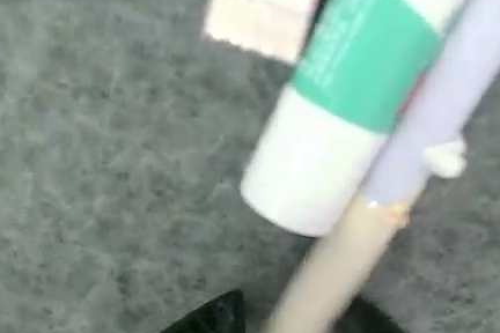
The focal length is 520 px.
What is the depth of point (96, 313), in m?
0.128
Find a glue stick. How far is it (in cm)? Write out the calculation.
Position in the image: (395, 1)
Opposite edges: (309, 41), (404, 97)
Size in the image = sqrt((404 - 309)**2 + (97 - 41)**2) = 110 px
Physical size ~ 1.9 cm
Depth = focal length * physical size / size in the image = 520 * 1.9 / 110 = 9.0 cm
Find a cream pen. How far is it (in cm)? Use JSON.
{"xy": [425, 148], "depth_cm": 9.8}
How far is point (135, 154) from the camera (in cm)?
11.1
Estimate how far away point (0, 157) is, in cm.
11.3
